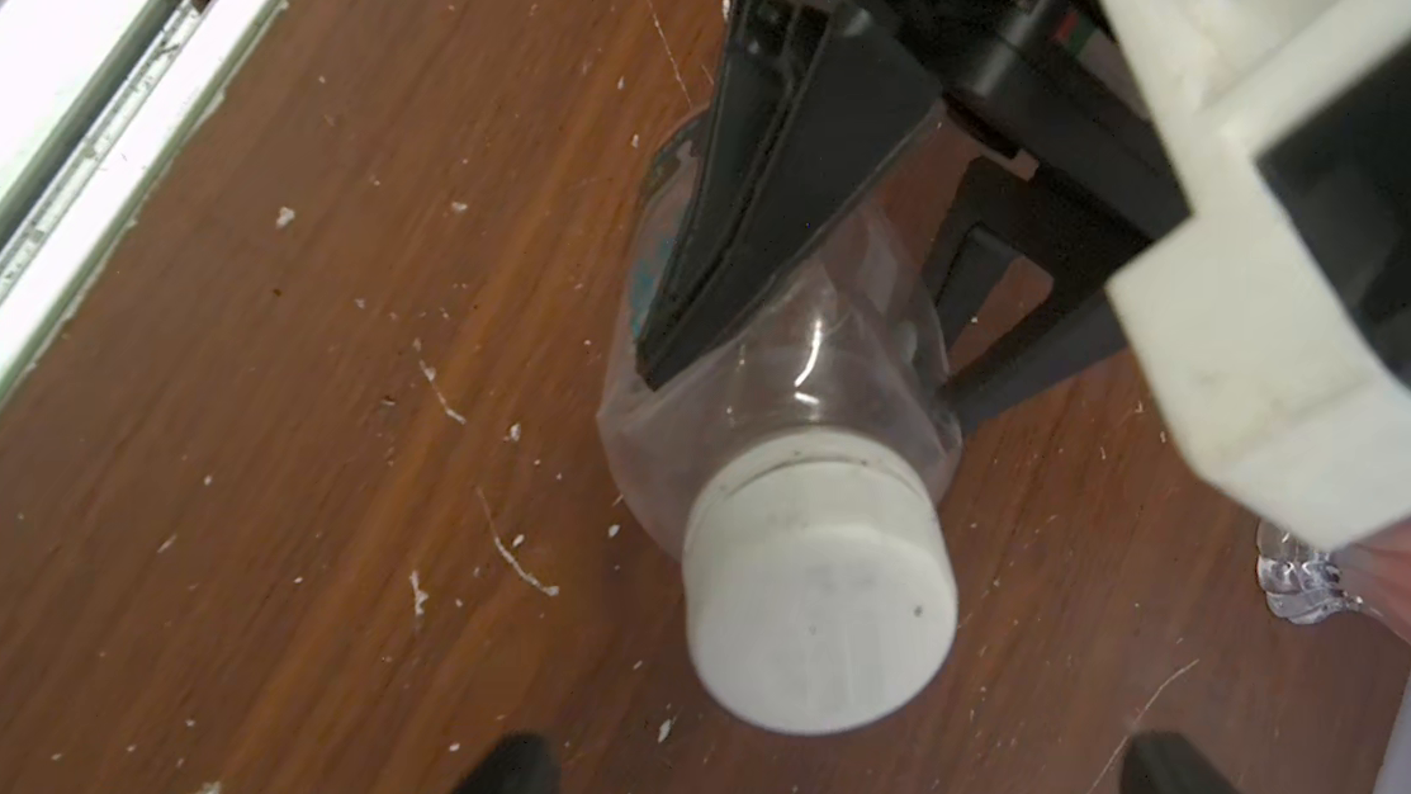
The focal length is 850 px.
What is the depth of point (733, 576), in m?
0.121
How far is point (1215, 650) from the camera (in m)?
0.490
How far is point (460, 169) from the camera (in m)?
0.245
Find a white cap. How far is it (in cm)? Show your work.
Position in the image: (810, 556)
Opposite edges: (687, 616), (943, 547)
Apparent span = √((943 − 687)² + (616 − 547)²) = 265 px
Actual span ≈ 3.9 cm
Distance = focal length × actual span ÷ apparent span = 850 × 3.9 ÷ 265 = 12.5 cm
